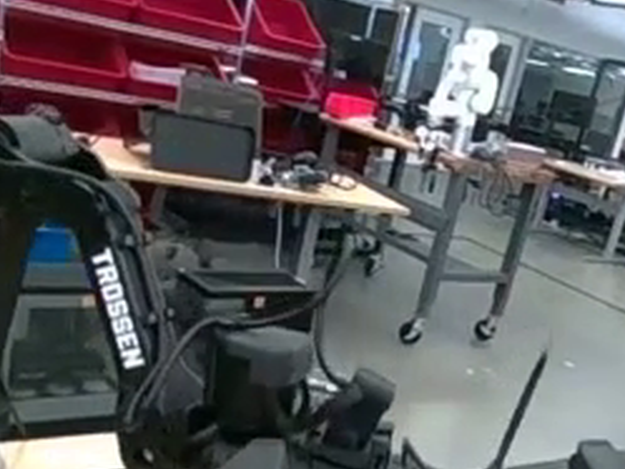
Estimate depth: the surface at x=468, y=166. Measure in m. Around 3.91 m.
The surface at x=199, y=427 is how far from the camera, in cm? Around 59 cm.
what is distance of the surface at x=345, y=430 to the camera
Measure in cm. Around 58 cm.
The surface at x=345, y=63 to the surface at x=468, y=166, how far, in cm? Around 160 cm.
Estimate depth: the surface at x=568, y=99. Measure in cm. Around 587 cm.
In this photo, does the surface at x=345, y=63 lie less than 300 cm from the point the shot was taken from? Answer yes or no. No.
